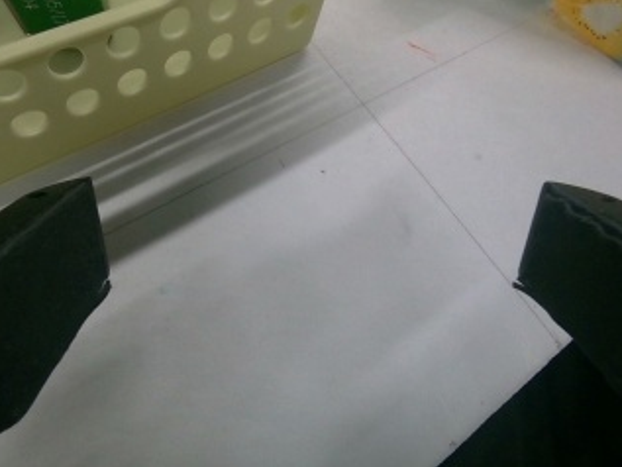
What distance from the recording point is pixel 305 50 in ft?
0.565

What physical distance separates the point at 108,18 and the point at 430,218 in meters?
0.115

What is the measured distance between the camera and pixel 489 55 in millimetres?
193

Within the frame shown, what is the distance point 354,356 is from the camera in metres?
0.129

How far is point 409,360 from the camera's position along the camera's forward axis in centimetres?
13.2

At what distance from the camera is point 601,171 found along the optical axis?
0.587 feet

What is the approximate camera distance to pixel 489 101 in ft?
0.596

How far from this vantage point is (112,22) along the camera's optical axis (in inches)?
3.90

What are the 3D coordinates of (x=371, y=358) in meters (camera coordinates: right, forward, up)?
(0.018, 0.130, -0.038)

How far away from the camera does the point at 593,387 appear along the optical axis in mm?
138

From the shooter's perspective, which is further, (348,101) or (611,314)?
(348,101)

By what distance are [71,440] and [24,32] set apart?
0.132 m

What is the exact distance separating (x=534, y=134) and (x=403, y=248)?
0.082m

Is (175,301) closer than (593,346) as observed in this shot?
No

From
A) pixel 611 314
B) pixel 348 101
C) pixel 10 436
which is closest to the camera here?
pixel 611 314

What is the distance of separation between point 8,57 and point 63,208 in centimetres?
4.7

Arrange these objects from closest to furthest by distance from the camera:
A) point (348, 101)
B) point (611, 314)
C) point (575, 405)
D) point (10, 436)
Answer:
point (611, 314)
point (10, 436)
point (575, 405)
point (348, 101)

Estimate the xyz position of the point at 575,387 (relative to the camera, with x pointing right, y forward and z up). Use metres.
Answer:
(0.083, 0.138, -0.048)

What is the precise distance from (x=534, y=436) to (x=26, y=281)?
5.48 inches

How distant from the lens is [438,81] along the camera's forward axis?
0.591 feet

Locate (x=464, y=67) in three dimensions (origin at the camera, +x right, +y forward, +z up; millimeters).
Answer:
(65, 186, 71)

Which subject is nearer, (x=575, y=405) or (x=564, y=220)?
(x=564, y=220)

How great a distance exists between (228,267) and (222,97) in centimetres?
6.6
